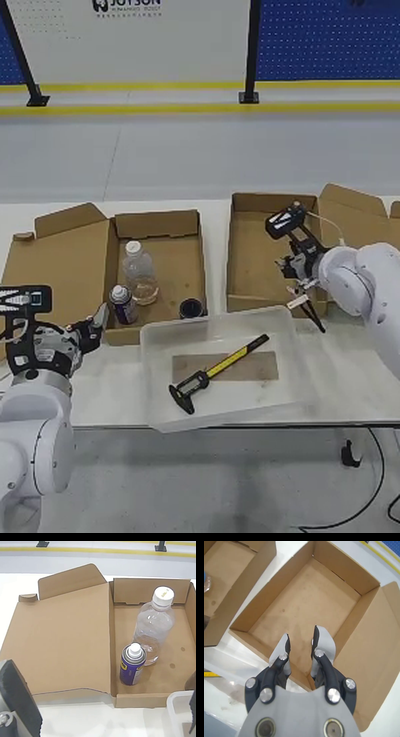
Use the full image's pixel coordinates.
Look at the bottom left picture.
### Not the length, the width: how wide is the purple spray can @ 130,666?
Close to 4.2 cm.

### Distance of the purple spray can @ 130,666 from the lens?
About 32.5 cm.

